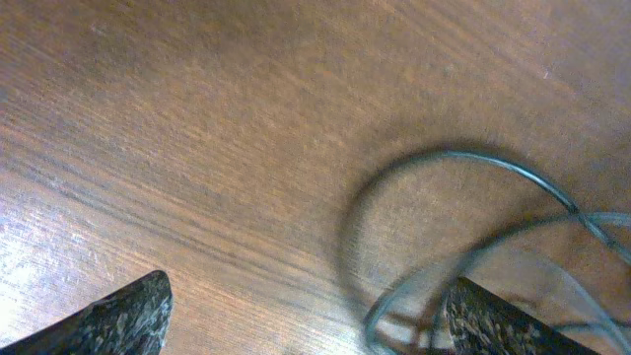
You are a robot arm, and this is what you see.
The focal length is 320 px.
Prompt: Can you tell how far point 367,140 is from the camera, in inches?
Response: I'd estimate 7.2 inches.

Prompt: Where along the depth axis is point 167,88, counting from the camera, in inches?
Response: Roughly 6.6 inches.

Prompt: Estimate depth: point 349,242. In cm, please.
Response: It's about 18.5 centimetres away.

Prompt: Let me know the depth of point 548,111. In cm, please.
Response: Roughly 19.9 centimetres.

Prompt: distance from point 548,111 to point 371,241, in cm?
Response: Estimated: 13.8 centimetres.

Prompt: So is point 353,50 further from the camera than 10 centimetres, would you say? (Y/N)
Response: Y

